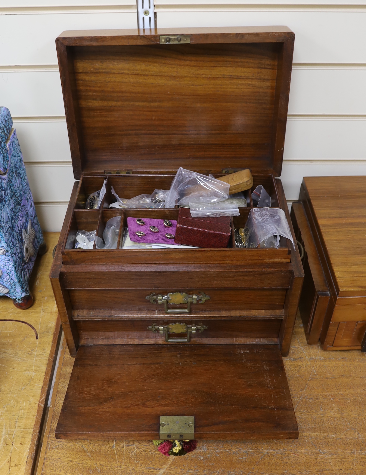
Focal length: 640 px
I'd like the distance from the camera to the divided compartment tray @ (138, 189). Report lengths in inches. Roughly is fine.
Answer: Approximately 38 in.
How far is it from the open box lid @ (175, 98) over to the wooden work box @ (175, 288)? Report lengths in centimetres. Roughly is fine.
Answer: Approximately 28 cm.
